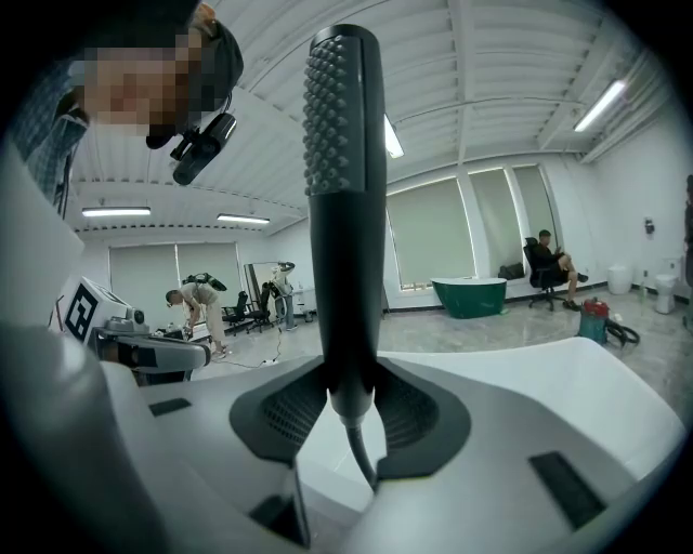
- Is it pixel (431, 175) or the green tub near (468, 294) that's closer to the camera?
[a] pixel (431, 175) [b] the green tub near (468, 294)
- [b]
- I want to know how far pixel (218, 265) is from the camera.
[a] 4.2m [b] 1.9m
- [a]
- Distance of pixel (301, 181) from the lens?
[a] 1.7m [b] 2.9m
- [b]
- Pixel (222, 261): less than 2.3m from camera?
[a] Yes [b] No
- [b]
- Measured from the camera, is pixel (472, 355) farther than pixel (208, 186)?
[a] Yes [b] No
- [b]
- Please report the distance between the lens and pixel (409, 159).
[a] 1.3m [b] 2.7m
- [b]
